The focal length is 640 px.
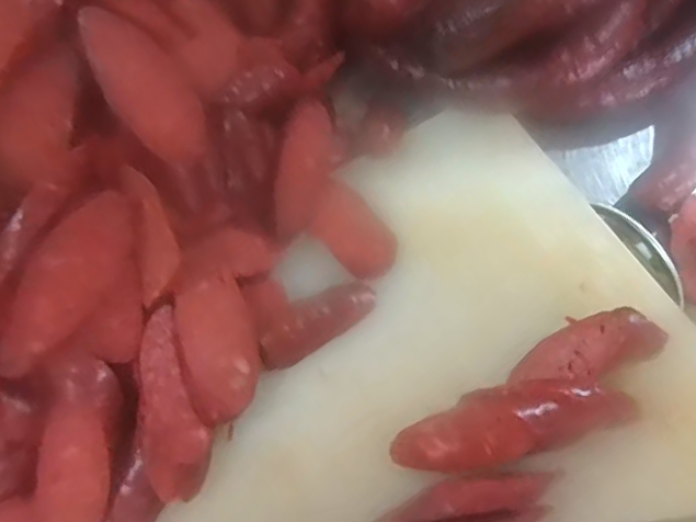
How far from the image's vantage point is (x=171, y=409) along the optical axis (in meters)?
0.336

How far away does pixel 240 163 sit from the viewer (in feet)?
1.223

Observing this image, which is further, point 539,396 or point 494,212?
point 494,212

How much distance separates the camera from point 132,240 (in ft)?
1.144

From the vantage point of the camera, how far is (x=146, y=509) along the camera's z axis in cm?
33.4

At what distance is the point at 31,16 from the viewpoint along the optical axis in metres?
0.342

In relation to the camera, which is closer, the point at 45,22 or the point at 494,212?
the point at 45,22

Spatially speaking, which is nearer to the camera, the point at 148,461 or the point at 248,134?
the point at 148,461

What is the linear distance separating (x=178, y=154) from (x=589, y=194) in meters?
0.266

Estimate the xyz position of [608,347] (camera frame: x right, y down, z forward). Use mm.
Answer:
(139, 46, 331)

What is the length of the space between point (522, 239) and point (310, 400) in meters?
0.160

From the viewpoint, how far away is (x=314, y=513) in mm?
340

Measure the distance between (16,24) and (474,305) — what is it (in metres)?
0.287

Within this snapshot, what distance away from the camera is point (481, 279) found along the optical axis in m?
0.384

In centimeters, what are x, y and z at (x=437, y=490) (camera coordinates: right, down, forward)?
(4.6, 11.7, 32.3)

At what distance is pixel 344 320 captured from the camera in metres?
0.379

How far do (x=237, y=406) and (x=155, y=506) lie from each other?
0.205 feet

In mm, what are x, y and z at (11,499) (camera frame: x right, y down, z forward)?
(-169, 120, 338)

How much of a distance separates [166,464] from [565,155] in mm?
316

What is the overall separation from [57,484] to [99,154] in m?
0.169

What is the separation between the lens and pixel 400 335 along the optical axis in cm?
37.7
